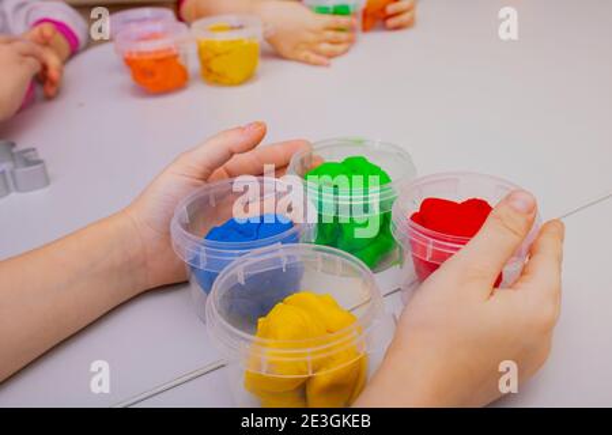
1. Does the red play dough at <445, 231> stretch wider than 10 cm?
No.
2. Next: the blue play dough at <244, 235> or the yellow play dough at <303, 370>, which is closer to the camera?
The yellow play dough is closer.
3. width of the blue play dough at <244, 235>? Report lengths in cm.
roughly 5.4 cm
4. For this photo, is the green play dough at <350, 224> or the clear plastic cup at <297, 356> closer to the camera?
Closer: the clear plastic cup
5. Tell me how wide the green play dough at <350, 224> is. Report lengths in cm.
Somewhere near 4.3 cm.
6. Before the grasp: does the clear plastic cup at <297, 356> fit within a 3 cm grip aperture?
No.
